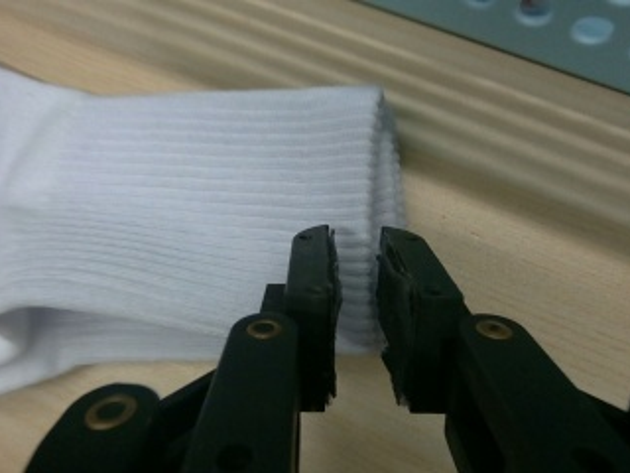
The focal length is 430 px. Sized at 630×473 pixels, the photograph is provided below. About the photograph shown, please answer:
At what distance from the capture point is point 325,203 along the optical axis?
0.343 ft

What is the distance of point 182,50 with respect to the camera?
0.146 metres

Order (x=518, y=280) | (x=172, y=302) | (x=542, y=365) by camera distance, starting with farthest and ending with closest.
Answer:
(x=518, y=280) → (x=172, y=302) → (x=542, y=365)

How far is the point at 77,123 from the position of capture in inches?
5.51

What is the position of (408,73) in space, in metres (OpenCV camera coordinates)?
(0.030, -0.052, 0.135)

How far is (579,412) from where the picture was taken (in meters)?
0.052

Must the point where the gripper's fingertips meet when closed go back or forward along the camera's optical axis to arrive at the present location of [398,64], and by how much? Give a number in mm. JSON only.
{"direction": "forward", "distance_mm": 24}

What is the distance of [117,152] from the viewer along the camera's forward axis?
0.135 meters

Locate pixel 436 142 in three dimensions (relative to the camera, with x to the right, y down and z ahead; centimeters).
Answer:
(3.7, -2.9, 13.1)

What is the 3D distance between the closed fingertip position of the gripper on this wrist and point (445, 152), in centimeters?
4.7

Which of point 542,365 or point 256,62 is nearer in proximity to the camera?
point 542,365

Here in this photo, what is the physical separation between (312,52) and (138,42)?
6.1 centimetres

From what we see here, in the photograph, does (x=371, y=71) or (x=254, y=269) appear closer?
(x=254, y=269)

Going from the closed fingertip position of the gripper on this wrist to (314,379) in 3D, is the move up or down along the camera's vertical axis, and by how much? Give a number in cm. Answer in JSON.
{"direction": "down", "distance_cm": 1.9}

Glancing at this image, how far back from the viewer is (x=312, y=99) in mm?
111

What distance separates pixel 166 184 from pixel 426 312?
0.079 m

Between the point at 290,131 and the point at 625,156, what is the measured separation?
0.321ft

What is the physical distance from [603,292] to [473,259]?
3.7 centimetres

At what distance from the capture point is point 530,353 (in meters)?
0.063

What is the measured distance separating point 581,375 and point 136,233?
12.8 cm

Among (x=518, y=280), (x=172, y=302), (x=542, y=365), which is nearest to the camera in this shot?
(x=542, y=365)

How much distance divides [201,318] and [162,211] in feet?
0.108

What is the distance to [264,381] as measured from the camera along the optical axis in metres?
0.058

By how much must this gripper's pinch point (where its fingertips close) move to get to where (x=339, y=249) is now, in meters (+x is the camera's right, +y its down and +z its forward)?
(-0.004, -0.003, -0.012)

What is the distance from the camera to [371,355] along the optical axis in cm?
12.4

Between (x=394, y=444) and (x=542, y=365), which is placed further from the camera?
(x=394, y=444)

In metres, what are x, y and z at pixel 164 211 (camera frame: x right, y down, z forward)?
(-0.040, -0.007, 0.114)
